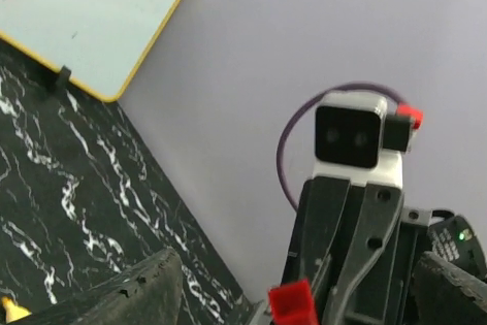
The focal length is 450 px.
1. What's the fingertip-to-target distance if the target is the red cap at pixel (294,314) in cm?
2
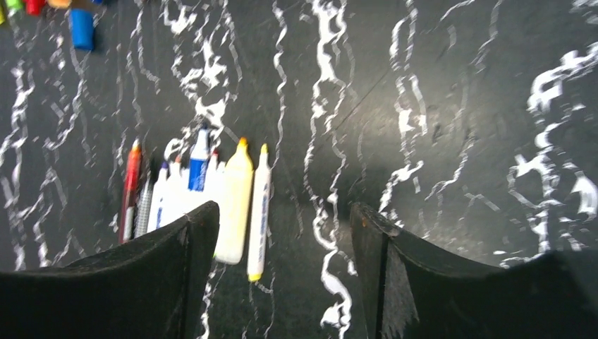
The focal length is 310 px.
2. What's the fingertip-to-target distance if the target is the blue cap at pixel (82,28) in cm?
27
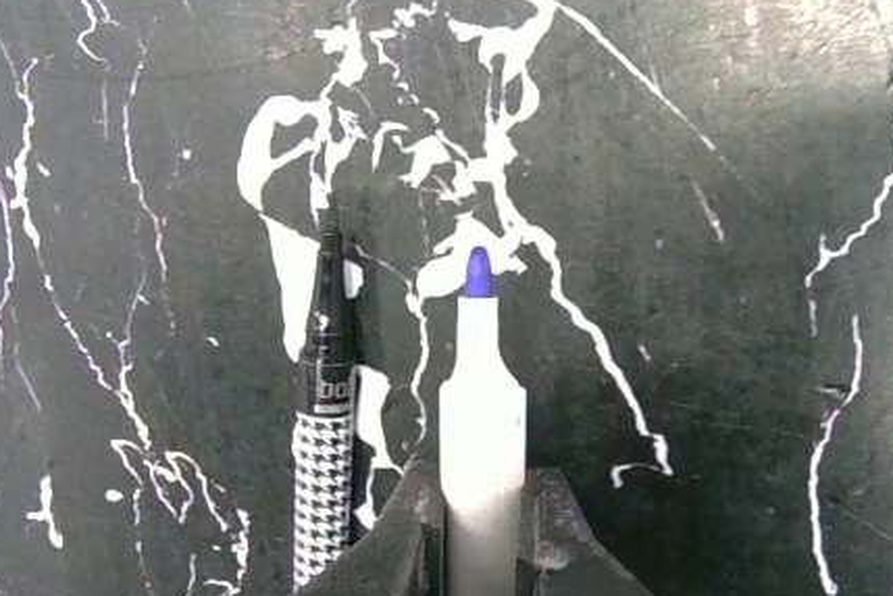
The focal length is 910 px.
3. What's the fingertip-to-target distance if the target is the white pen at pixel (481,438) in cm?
2
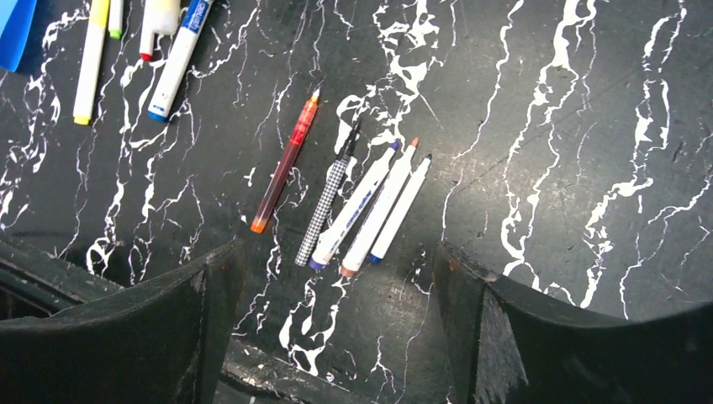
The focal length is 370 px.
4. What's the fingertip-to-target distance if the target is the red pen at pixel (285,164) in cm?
15
